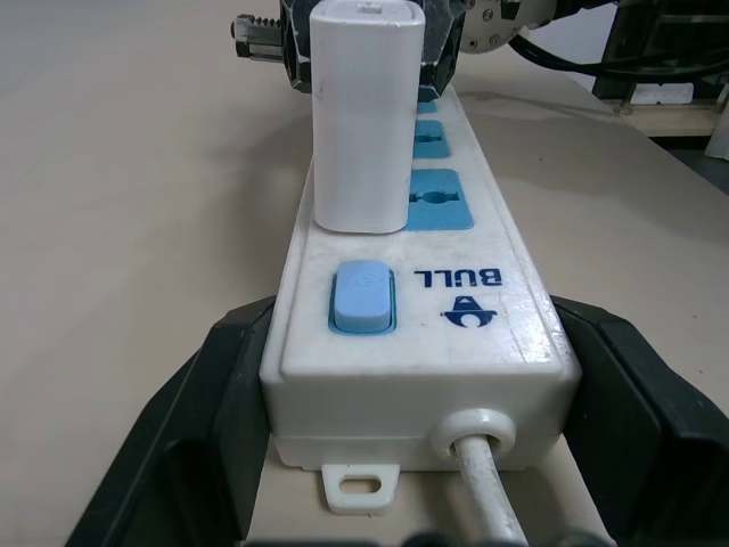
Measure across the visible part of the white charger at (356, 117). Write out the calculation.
Real size ≈ 2.2 cm
Opposite edges: (312, 117), (416, 117)
Size in the image = 416 − 312 = 104 px
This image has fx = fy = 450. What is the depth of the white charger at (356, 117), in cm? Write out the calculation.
Depth = focal length × real size ÷ size in the image = 450 × 2.2 ÷ 104 = 9.5 cm
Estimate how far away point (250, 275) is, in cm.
15.4
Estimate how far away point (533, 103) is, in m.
0.291
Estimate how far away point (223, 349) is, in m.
0.074
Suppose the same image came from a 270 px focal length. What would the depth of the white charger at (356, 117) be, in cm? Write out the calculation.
Depth = focal length × real size ÷ size in the image = 270 × 2.2 ÷ 104 = 5.7 cm
